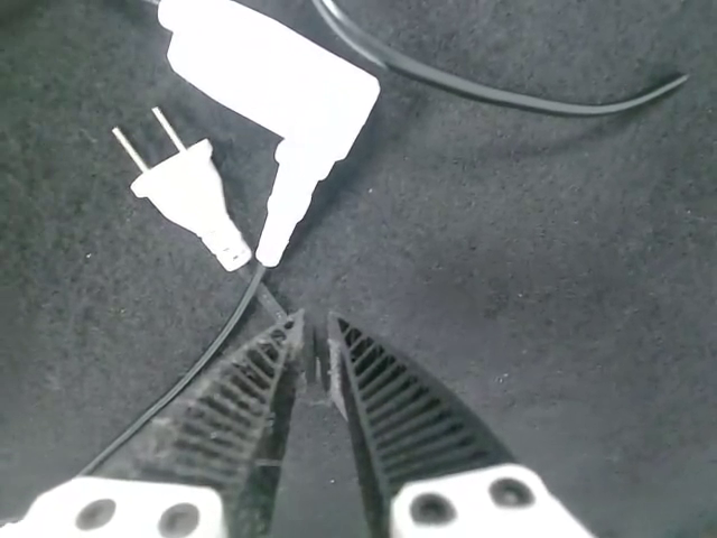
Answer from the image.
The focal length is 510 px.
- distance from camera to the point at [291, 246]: 16.4 cm
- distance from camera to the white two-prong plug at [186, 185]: 15.2 cm
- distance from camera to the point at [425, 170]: 15.7 cm
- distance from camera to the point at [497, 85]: 15.0 cm
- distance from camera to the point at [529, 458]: 20.1 cm
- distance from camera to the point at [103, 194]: 15.5 cm
